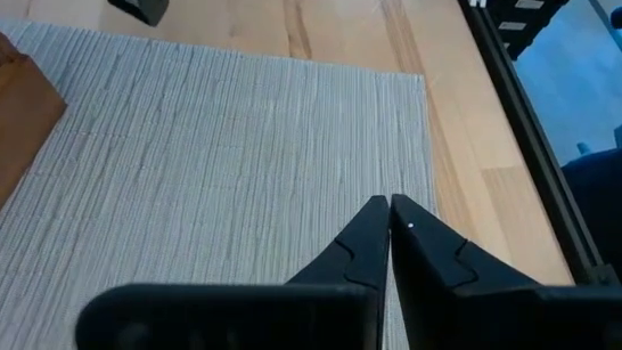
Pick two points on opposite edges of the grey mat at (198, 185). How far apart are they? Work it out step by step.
Real size ≈ 25.8 cm
Opposite edges: (19, 185), (433, 185)
Size in pixels = 433 - 19 = 414 px
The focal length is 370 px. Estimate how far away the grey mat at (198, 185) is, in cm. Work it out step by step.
Depth = focal length × real size / size in pixels = 370 × 25.8 / 414 = 23.1 cm
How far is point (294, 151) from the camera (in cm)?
26.1
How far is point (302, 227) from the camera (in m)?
0.236
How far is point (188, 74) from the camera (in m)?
0.269
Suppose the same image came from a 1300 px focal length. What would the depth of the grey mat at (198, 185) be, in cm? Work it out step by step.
Depth = focal length × real size / size in pixels = 1300 × 25.8 / 414 = 81.0 cm
